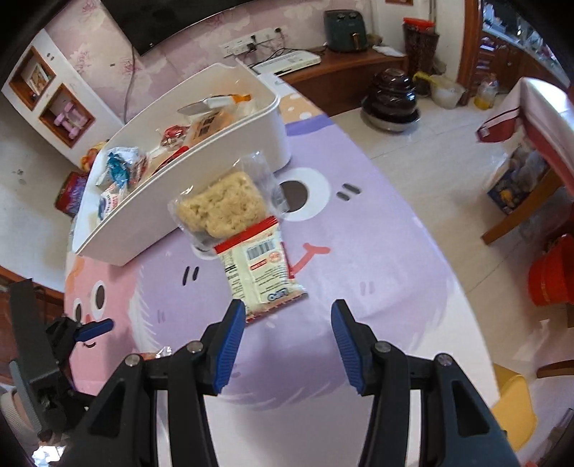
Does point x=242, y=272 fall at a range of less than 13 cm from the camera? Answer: No
